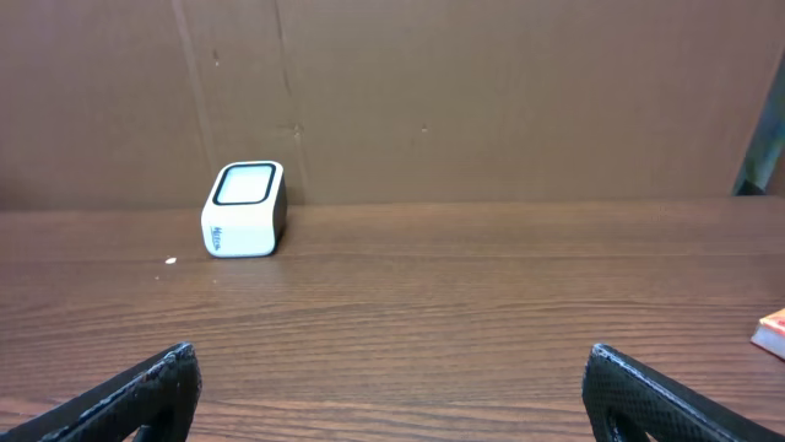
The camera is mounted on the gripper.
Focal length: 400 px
Question: Would the gripper still be short of the package after advancing 40 centimetres in the direction it points? Reply YES or NO.
Answer: NO

Question: lateral offset of the package from the gripper fingers?
Answer: Maybe 31.6 centimetres right.

